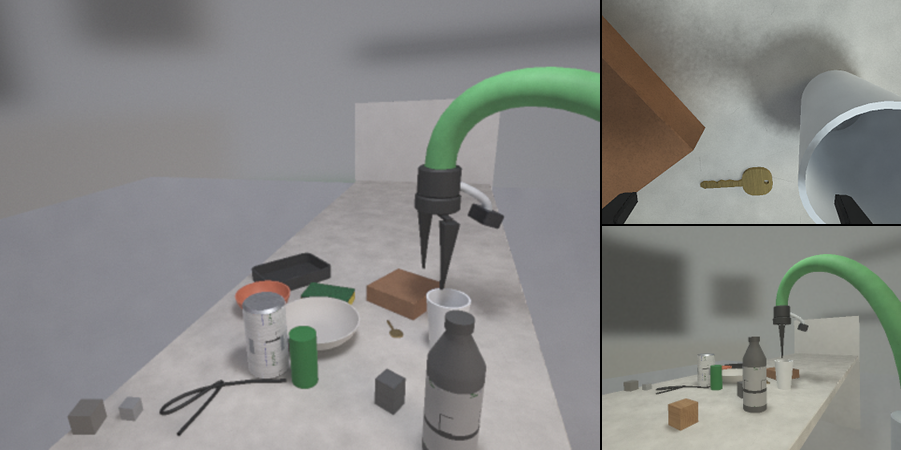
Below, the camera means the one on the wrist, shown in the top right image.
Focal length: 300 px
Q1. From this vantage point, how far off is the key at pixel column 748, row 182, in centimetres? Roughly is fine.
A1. 23cm

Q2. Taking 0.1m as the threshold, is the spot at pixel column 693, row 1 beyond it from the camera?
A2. yes

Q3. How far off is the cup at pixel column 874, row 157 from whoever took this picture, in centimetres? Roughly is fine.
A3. 17cm

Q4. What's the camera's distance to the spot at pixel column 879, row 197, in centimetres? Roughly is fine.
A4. 15cm

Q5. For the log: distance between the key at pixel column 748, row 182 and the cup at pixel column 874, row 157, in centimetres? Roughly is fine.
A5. 10cm

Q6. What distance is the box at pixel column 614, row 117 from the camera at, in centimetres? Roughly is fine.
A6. 19cm

